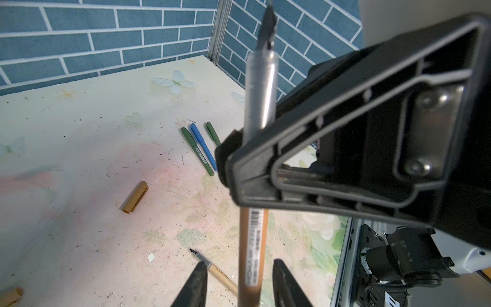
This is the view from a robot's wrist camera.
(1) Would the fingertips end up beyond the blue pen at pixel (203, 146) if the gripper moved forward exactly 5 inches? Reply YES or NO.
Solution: NO
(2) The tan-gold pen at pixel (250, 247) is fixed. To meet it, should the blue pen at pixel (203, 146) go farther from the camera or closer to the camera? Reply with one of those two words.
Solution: closer
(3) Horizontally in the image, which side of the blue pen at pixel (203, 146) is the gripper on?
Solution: right
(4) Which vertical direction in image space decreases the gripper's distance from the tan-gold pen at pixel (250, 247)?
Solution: up
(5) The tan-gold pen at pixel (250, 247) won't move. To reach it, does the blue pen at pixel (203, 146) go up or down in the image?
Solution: down
